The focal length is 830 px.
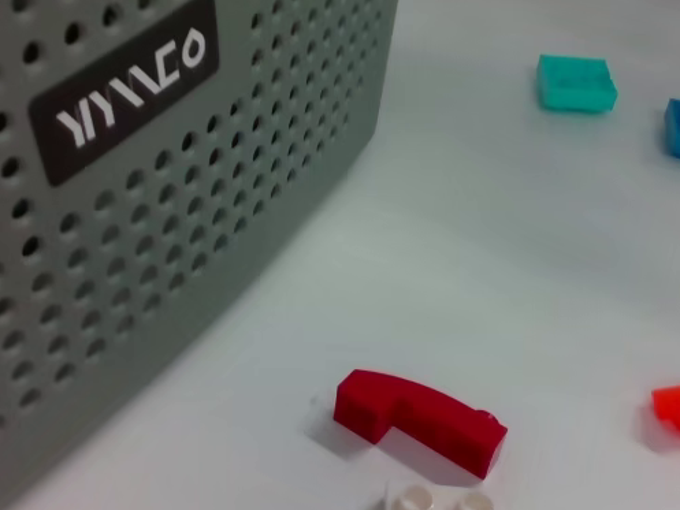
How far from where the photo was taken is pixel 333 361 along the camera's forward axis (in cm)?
26.8

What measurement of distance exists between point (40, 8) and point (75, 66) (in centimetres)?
1.5

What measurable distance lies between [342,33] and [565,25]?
9.22 inches

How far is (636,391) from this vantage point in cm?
26.8

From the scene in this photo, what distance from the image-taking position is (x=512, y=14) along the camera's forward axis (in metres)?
0.469

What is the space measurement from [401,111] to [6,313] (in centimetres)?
24.1

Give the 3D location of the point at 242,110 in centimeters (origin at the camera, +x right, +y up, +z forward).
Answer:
(-2.7, 4.0, 23.0)

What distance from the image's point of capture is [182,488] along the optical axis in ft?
0.751

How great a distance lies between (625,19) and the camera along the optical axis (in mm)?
474

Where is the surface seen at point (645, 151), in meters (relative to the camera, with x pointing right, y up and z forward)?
(0.136, 0.046, 0.375)

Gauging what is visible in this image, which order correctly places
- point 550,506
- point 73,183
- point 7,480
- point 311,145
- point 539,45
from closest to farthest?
point 73,183 → point 7,480 → point 550,506 → point 311,145 → point 539,45

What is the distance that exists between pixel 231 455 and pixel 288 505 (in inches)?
0.89

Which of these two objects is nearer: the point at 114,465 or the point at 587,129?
the point at 114,465

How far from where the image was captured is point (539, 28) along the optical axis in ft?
1.504

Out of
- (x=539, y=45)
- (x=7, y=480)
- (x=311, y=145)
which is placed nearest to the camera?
(x=7, y=480)

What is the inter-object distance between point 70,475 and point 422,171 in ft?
0.620

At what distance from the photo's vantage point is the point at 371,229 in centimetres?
31.9

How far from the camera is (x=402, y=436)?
0.247 metres

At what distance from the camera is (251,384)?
25.8 cm

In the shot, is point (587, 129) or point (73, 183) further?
point (587, 129)

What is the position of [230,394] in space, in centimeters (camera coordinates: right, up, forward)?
(-3.4, -4.3, 25.5)

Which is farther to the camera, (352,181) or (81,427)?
(352,181)

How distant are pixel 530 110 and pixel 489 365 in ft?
0.542
